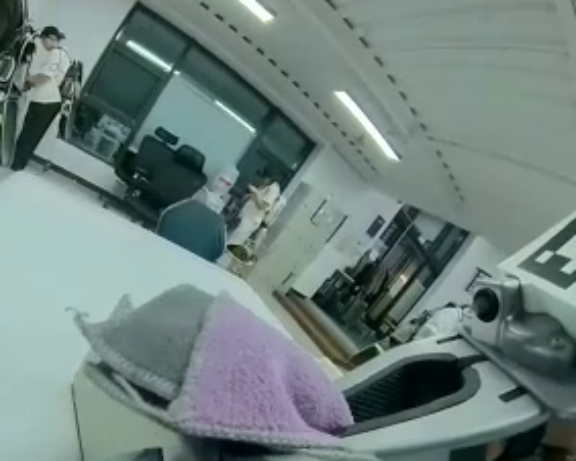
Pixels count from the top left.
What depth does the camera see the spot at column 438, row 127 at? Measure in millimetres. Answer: 3587 mm.
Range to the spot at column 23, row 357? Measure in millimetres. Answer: 148 mm.
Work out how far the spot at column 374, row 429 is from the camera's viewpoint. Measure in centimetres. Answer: 11.9 cm.
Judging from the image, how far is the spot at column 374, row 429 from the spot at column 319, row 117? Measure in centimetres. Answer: 559.2 cm.
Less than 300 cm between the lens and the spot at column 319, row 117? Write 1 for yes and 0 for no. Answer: 0
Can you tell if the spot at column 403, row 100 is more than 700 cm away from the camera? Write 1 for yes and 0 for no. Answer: 0
